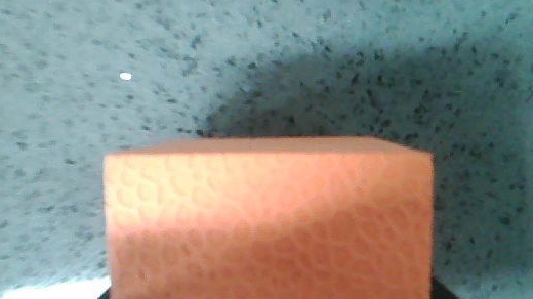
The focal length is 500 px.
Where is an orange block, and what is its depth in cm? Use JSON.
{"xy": [271, 258], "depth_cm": 9.3}
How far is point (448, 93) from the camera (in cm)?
16.2
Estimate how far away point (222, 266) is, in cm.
9.3
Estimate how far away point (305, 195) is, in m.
0.09
